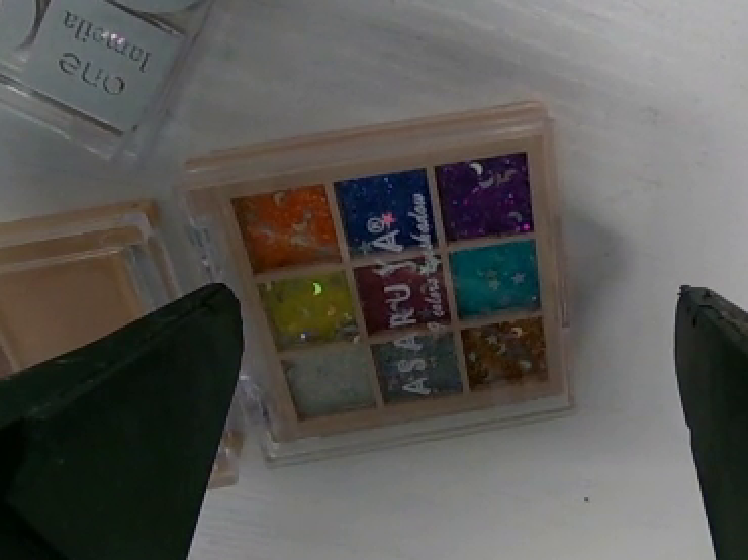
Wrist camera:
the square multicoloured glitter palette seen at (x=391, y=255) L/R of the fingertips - left
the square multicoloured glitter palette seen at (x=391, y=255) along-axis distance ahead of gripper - 12 mm
